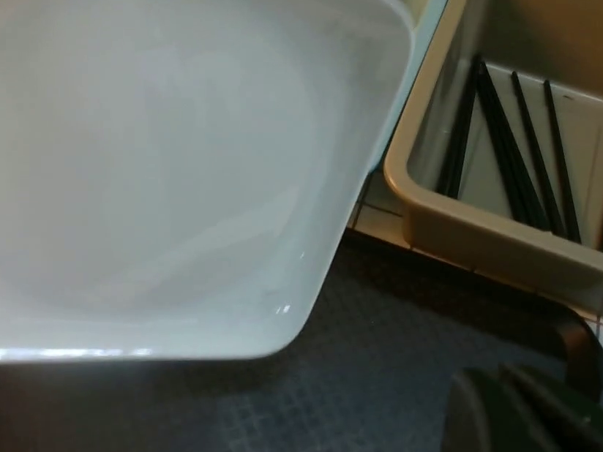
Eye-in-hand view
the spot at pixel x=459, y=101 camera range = 635mm
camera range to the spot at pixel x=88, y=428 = 413mm
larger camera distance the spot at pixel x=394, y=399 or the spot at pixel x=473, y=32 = the spot at pixel x=473, y=32
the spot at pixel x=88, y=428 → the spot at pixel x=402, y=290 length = 241mm
